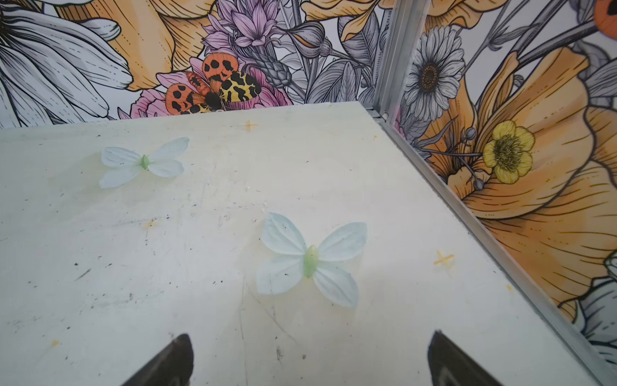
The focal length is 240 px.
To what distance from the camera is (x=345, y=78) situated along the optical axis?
0.441 m

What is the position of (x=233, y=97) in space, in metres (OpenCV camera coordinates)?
(-0.127, -0.150, 0.412)

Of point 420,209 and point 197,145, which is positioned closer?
point 420,209

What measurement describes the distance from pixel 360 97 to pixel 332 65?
8.4 centimetres

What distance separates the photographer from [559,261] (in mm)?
230

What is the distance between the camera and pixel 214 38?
1.174 feet

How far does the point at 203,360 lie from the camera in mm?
155

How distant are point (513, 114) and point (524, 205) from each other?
0.094 meters

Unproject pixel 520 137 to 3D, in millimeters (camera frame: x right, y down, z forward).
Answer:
(230, -56, 257)

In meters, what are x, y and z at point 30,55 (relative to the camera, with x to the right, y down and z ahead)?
(-0.359, -0.165, 0.318)

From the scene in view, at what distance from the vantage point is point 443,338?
0.085m

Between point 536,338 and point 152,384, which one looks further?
point 536,338

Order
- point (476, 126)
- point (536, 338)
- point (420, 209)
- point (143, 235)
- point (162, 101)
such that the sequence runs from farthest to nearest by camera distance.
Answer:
point (162, 101) → point (476, 126) → point (420, 209) → point (143, 235) → point (536, 338)

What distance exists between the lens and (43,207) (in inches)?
9.71

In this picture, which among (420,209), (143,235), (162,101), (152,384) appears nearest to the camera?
(152,384)

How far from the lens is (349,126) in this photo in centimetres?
36.6

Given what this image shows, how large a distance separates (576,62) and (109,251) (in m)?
0.439

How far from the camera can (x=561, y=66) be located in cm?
21.9

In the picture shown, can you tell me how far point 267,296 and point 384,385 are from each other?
3.88 inches

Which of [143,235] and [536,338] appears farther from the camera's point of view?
[143,235]

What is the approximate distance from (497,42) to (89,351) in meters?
0.460

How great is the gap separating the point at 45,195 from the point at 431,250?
404mm

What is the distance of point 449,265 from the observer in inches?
8.24
